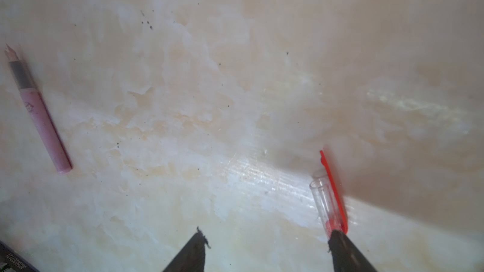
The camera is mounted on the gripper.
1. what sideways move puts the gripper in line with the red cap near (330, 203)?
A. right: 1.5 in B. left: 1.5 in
A
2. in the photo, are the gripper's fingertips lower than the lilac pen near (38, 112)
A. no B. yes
B
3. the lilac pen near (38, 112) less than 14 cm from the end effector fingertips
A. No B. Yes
A
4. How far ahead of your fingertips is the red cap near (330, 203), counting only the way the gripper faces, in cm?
2.6 cm
